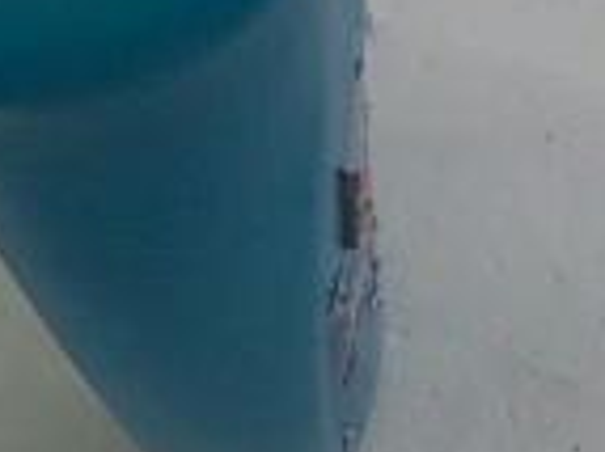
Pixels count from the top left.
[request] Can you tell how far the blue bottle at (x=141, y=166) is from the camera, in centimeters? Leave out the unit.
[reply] 7.2
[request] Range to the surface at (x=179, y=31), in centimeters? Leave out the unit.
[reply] 6.1
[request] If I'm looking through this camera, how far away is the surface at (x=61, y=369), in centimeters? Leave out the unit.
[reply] 21.3
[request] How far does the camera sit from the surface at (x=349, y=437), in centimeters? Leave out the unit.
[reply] 18.2
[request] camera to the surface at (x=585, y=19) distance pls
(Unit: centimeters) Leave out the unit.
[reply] 25.1
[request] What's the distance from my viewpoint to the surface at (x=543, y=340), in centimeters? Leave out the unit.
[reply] 21.2
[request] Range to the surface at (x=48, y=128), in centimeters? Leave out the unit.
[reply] 6.6
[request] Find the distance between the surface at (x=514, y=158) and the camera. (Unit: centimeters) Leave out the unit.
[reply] 23.4
